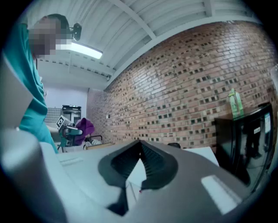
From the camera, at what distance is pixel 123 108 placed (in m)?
1.384

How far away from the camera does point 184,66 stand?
2.152 ft

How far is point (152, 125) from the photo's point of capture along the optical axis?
912 millimetres

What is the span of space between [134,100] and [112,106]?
873 millimetres

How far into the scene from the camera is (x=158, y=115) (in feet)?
2.846

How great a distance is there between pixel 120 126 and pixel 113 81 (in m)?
1.347

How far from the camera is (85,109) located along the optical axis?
4.075 meters

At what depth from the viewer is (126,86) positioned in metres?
1.376

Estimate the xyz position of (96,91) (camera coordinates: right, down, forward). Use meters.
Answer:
(-2.505, -0.988, 3.274)

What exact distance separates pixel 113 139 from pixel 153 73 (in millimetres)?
1782

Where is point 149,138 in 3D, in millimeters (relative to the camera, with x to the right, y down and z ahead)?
(134, 435, 927)

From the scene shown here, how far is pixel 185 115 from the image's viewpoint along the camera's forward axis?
0.644m

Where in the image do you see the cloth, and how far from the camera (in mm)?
[83,128], 247 mm

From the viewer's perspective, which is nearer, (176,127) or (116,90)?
(176,127)

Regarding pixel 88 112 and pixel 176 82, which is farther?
pixel 88 112

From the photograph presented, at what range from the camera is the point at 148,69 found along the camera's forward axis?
3.346 feet

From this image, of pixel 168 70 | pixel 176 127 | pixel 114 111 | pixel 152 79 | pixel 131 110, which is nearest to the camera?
pixel 176 127

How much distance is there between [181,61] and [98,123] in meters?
3.224
